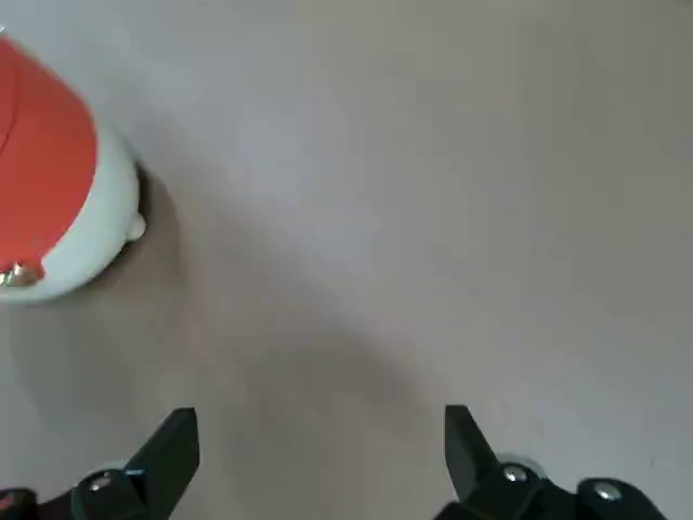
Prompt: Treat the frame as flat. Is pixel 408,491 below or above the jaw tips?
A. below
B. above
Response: A

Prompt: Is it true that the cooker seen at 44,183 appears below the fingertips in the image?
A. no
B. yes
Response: A

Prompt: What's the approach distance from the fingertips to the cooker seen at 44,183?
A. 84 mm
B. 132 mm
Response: B

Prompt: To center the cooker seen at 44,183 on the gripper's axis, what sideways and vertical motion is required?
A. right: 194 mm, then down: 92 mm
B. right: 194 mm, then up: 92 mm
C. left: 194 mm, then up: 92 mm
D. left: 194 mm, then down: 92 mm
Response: C

